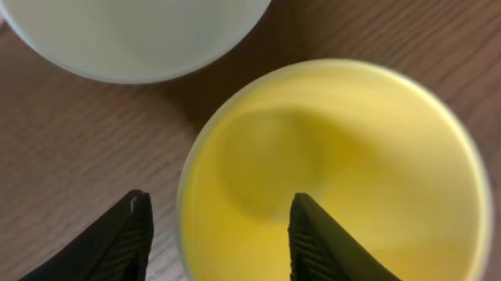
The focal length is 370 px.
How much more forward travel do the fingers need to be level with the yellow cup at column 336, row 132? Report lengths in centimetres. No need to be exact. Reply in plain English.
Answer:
The forward offset of the yellow cup from the gripper's fingertips along the gripper's axis is 7 centimeters.
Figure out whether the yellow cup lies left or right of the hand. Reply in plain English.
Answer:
Relative to the end effector, the yellow cup falls on the right.
